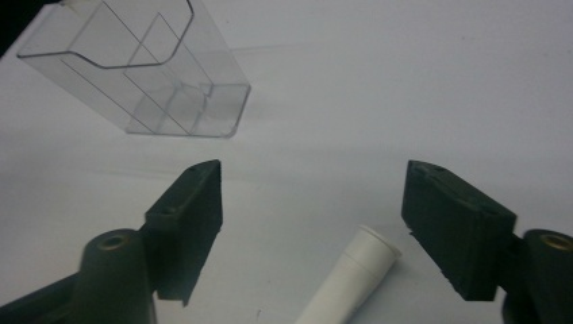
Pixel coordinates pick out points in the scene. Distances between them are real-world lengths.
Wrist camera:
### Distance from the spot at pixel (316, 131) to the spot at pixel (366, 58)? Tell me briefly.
Somewhere around 7.7 cm.

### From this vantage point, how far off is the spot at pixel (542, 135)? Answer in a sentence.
It's roughly 17.3 cm from the lens.

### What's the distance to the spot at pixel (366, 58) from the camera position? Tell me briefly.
About 23.9 cm.

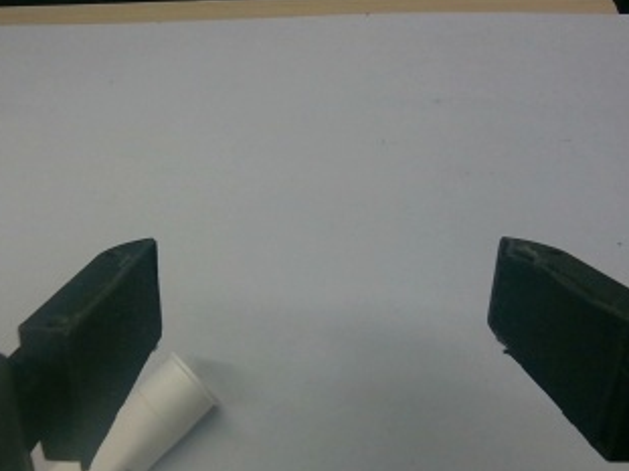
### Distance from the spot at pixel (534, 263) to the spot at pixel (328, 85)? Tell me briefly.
Somewhere around 24.9 cm.

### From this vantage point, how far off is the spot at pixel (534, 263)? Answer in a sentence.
It's roughly 8.5 cm from the lens.

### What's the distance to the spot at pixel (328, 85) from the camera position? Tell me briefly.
About 30.7 cm.

